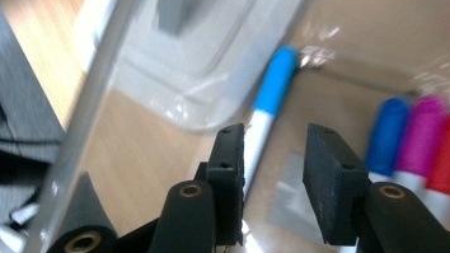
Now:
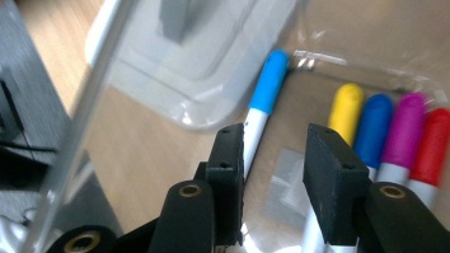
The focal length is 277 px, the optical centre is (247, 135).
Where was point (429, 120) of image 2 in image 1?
[446, 126]
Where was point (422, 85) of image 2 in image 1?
[439, 89]
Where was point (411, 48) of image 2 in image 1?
[427, 48]
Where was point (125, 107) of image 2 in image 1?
[117, 104]
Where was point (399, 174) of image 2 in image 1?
[414, 183]
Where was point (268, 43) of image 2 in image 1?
[274, 39]
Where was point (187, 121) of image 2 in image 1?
[186, 121]
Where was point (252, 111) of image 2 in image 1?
[257, 113]
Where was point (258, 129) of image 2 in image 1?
[263, 132]
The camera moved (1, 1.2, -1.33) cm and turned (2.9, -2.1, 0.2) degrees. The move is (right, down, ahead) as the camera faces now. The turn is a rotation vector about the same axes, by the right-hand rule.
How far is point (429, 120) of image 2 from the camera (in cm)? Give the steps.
Match in image 1: (446, 126)
Lens distortion: small
Without the rotation = (446, 126) rotated by (-2.9, 2.1, -0.2) degrees = (462, 139)
Disparity in x = 462 − 429 = 33 px
Pixels from centre = 462 − 247 = 215 px
Depth = (focal length × move right − pixels from centre × move ahead) ÷ disparity = (277 × 1 − 215 × (-1.33)) ÷ 33 = (277 − (-285.95)) ÷ 33 = 562.95 ÷ 33 = 17.1 cm
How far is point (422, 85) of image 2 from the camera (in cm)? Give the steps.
Match in image 1: (439, 89)
Lens distortion: small
Without the rotation = (439, 89) rotated by (-2.9, 2.1, -0.2) degrees = (453, 102)
Disparity in x = 453 − 422 = 31 px
Pixels from centre = 453 − 247 = 206 px
Depth = (focal length × move right − pixels from centre × move ahead) ÷ disparity = (277 × 1 − 206 × (-1.33)) ÷ 31 = (277 − (-273.98)) ÷ 31 = 550.98 ÷ 31 = 17.8 cm
